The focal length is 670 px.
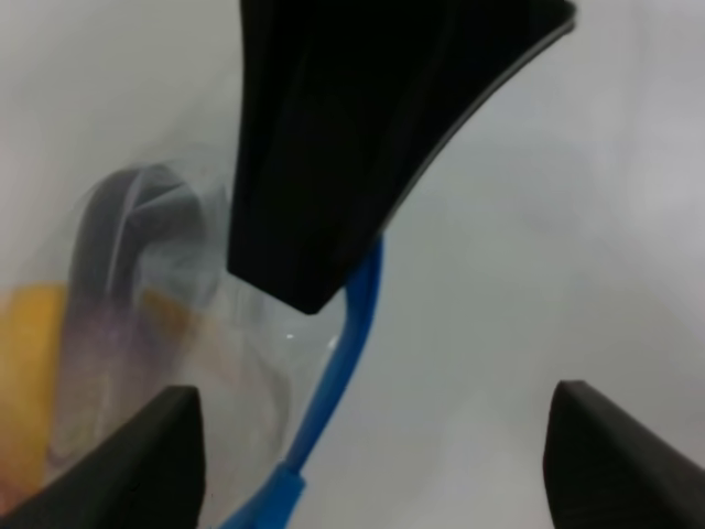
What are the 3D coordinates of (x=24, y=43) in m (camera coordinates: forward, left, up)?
(0.298, 0.144, 0.096)

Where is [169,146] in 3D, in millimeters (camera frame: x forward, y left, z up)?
(270, 73, 46)

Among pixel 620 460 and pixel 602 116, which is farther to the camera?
pixel 602 116

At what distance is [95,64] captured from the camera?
11.29 inches

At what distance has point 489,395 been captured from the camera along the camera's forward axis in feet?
0.747

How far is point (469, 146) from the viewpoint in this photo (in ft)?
0.827

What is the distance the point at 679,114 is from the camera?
0.242m

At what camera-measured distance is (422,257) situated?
24.4cm

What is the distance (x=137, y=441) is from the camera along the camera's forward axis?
9.4cm

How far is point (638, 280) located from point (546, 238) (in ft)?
0.109

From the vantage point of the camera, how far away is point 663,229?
23.4 centimetres

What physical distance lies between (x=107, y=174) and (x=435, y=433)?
0.544 feet

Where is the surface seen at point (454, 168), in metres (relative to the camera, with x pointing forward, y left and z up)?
(0.251, -0.039, 0.035)

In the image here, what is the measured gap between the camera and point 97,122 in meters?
0.282

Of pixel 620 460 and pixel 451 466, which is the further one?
pixel 451 466

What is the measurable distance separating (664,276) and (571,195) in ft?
0.136

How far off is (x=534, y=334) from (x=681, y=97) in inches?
3.99

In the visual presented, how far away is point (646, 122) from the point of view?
9.58 inches

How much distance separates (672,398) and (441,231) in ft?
0.307

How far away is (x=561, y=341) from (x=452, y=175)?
0.071 meters
